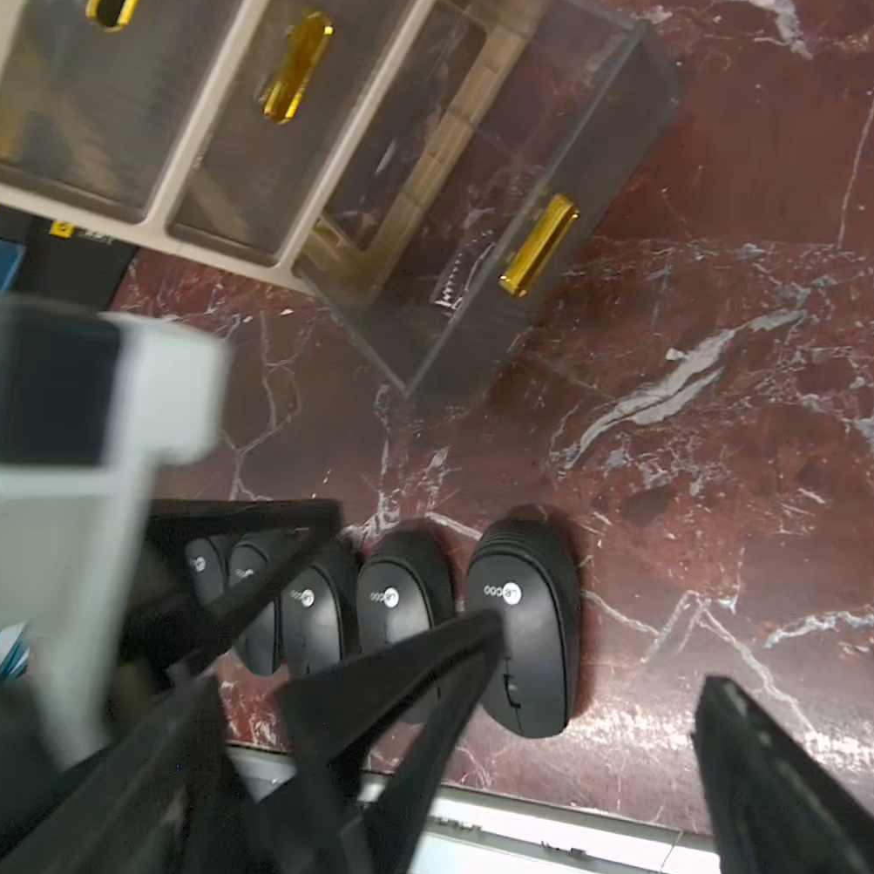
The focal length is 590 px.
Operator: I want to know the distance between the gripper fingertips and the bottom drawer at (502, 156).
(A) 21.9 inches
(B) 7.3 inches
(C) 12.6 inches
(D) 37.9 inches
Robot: (C)
